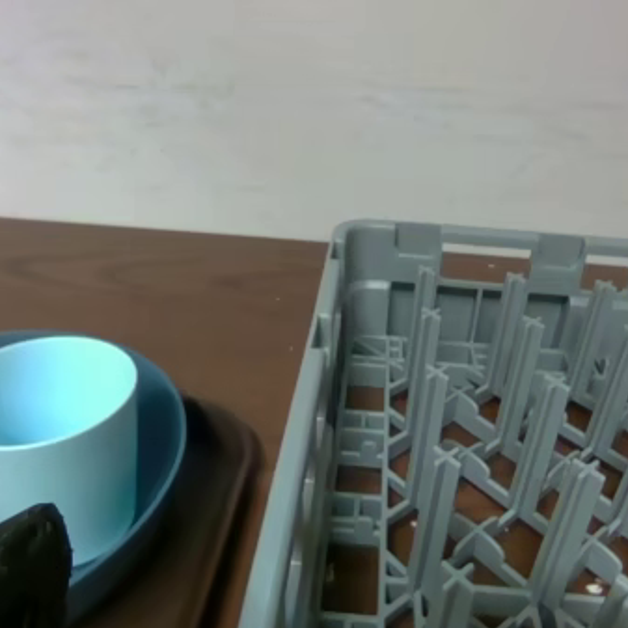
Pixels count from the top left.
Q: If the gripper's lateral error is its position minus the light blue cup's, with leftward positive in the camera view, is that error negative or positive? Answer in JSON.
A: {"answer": "negative"}
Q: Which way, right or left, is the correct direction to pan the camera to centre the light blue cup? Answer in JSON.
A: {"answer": "left"}
